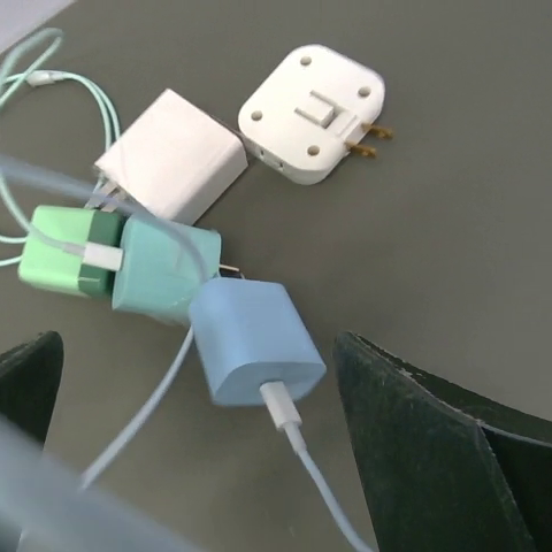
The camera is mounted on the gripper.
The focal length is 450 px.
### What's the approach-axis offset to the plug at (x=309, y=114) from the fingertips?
0.126 metres

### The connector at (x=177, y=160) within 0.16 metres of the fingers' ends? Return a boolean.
true

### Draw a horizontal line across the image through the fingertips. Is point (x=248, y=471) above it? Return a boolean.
false

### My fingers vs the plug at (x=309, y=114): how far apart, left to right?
right: 0.054 metres

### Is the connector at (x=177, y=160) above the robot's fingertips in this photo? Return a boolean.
true

